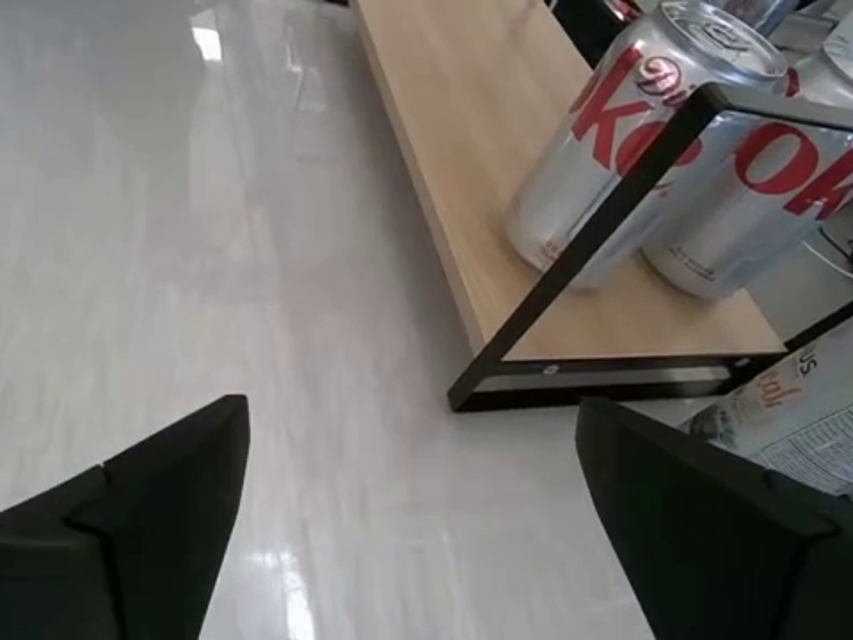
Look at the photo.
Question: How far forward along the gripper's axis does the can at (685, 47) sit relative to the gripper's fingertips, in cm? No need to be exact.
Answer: Still 14 cm.

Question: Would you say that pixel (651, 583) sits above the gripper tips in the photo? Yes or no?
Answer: No.

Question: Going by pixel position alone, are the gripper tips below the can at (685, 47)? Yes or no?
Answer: Yes.

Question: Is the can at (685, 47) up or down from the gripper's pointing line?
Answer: In gripper coordinates, the vertical direction toward the can at (685, 47) is up.

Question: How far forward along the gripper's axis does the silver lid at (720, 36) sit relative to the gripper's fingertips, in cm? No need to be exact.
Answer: Still 15 cm.

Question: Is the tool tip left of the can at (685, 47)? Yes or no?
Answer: yes

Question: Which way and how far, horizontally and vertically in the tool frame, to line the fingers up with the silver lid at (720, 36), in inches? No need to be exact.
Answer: Go 5 in to the right and 3 in up.

